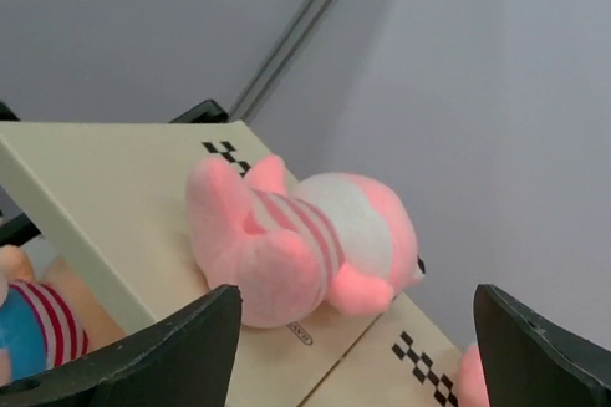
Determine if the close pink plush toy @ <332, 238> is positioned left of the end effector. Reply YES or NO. YES.
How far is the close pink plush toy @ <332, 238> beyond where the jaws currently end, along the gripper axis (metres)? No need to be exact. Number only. 0.10
